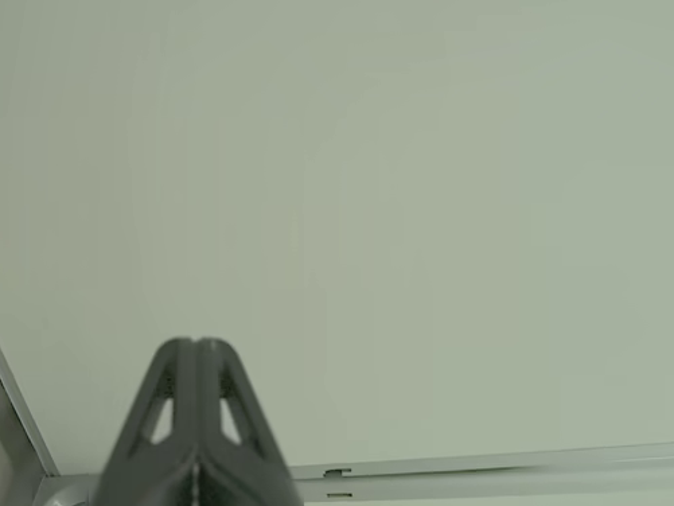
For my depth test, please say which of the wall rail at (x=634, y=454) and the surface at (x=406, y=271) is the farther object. the wall rail at (x=634, y=454)
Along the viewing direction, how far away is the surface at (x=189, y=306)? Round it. 74 cm
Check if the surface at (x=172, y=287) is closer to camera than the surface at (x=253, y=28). nope
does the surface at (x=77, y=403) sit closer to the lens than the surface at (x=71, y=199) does nope
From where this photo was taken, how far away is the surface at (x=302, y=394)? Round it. 82 cm
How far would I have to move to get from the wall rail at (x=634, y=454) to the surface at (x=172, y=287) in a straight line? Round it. 62 cm
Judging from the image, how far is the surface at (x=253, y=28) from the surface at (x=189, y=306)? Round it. 31 cm
